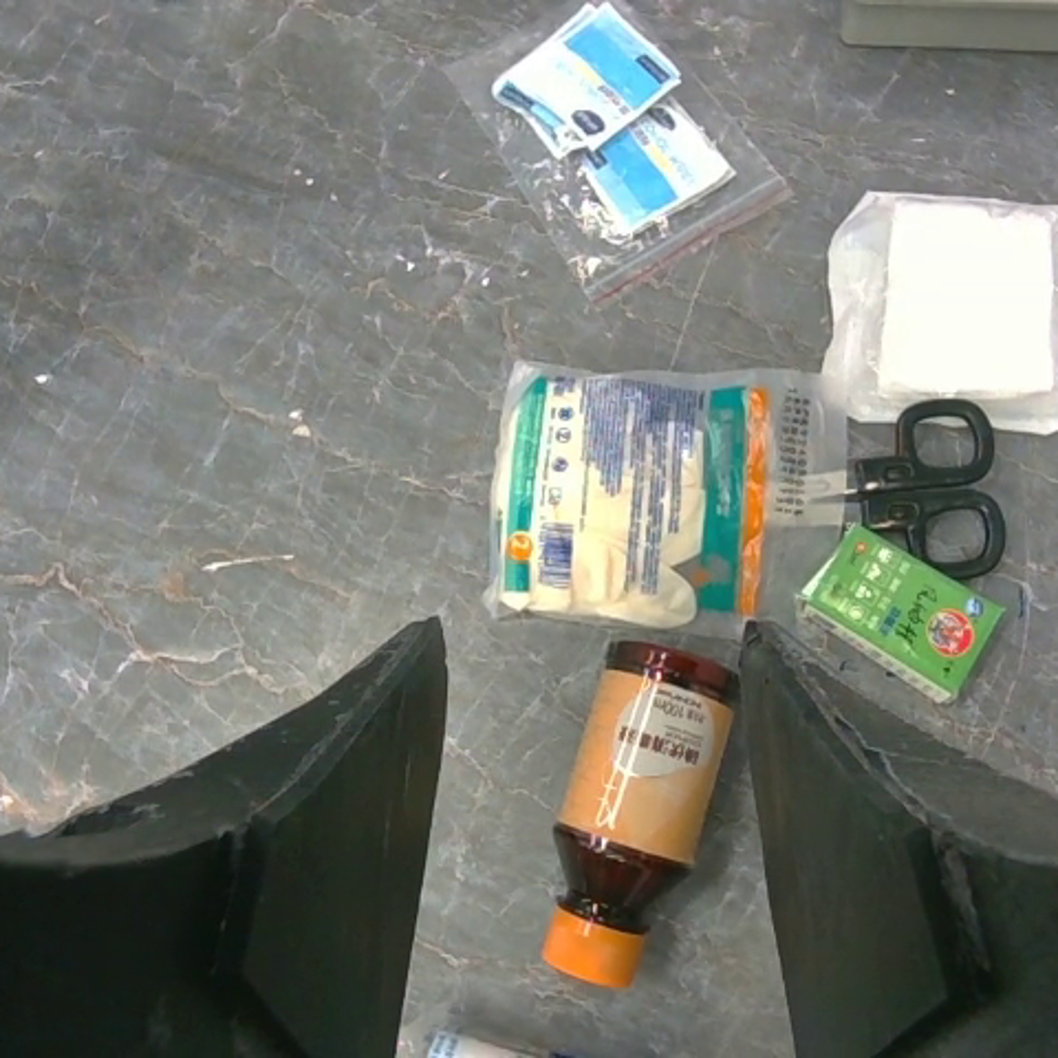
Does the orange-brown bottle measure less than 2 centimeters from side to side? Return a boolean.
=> False
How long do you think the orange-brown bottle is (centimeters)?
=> 9.9
